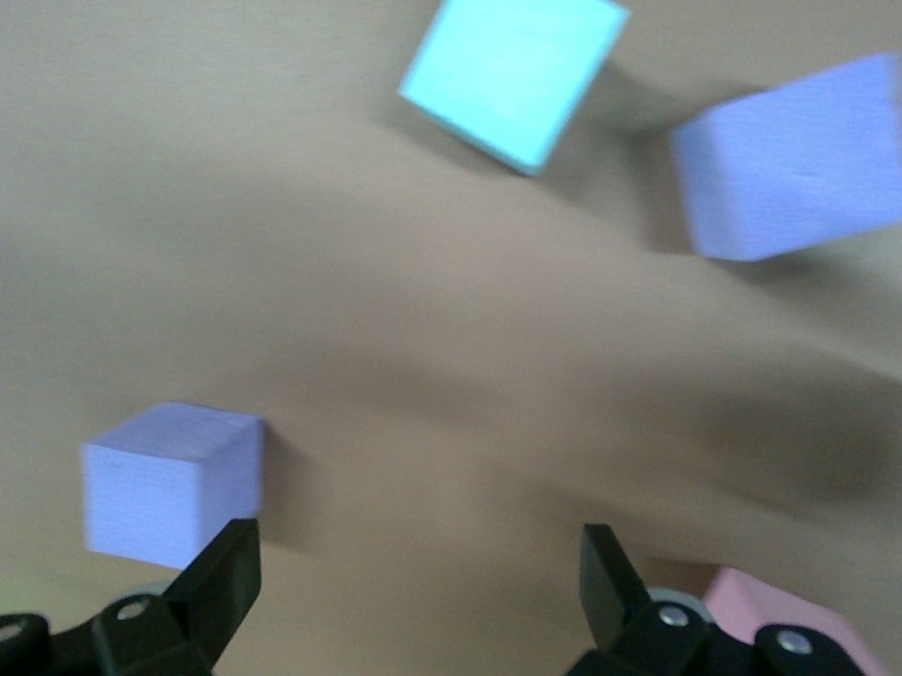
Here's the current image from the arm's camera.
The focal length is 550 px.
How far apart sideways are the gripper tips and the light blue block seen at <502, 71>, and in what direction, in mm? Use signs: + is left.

-27

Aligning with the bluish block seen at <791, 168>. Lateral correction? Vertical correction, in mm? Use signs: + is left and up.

(-129, 121)

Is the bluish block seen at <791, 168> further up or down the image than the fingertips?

up

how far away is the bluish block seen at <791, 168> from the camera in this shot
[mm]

191

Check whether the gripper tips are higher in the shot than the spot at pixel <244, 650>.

yes

